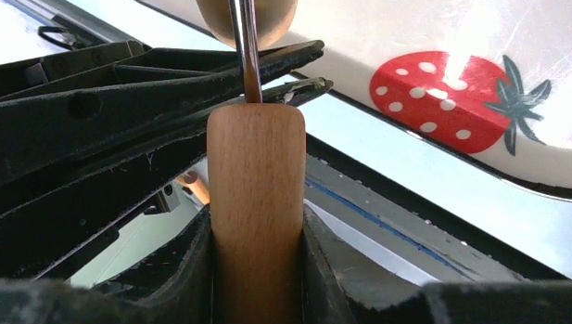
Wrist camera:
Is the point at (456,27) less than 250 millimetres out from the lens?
Yes.
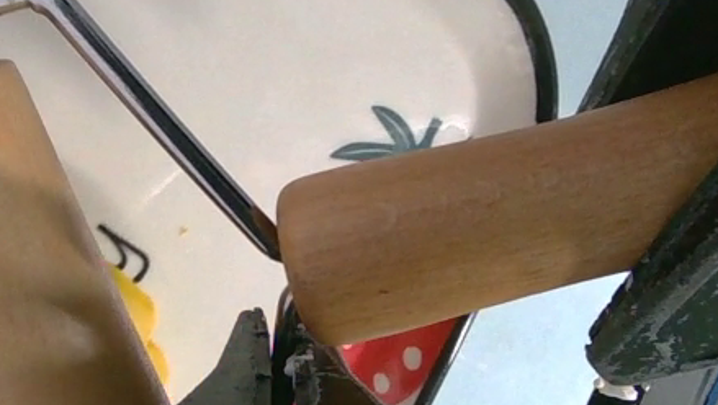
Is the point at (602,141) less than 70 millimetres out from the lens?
No.
